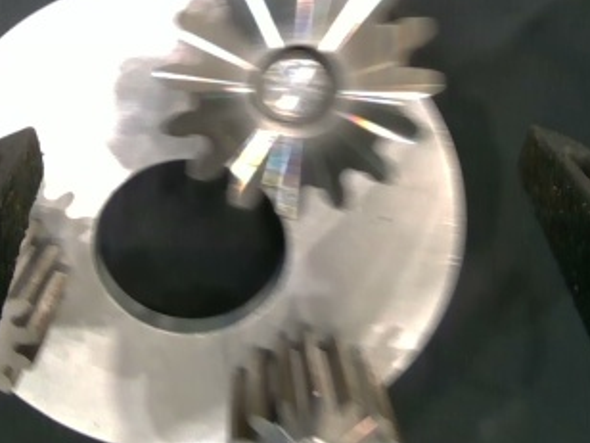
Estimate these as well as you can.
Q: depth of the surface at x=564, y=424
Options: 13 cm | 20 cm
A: 20 cm
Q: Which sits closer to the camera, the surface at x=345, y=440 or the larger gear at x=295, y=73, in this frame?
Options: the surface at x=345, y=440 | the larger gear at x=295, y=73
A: the larger gear at x=295, y=73
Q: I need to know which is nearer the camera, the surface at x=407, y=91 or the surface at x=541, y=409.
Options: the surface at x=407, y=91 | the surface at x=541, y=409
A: the surface at x=407, y=91
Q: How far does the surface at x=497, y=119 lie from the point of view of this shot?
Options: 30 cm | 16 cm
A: 16 cm
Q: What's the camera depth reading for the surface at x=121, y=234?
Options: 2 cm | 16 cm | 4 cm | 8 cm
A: 16 cm
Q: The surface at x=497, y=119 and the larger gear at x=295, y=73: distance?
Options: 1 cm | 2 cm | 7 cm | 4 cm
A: 7 cm
